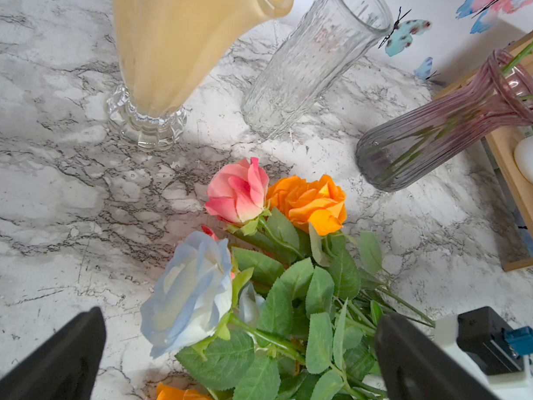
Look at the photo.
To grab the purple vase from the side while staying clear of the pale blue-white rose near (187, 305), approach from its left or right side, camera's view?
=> right
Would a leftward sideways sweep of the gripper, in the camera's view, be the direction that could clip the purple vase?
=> no
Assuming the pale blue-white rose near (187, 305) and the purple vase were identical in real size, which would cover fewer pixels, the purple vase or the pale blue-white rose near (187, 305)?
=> the purple vase
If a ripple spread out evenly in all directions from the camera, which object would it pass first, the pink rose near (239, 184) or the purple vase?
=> the pink rose
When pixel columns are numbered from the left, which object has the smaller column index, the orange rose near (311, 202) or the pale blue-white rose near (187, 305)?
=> the pale blue-white rose
